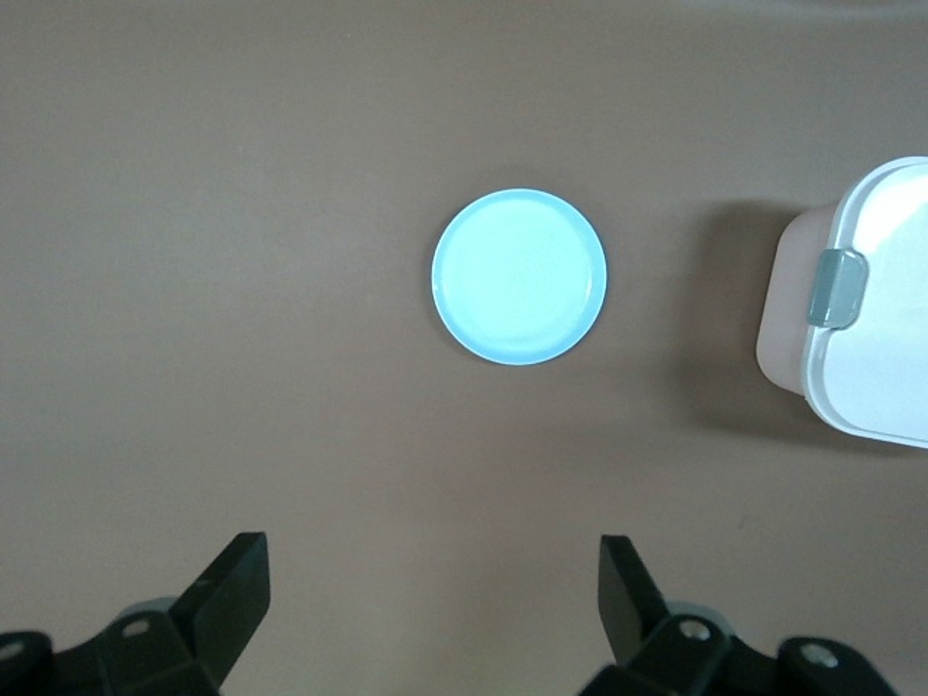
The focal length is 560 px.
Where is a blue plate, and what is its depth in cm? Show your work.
Location: (521, 277)
Endpoints: (431, 277), (606, 277)
Apparent span = 606 − 431 = 175 px
Real span ≈ 18.8 cm
Distance = focal length × real span / apparent span = 560 × 18.8 / 175 = 60.2 cm
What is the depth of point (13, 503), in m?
0.637
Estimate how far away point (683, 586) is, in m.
0.659
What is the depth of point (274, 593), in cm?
65.5
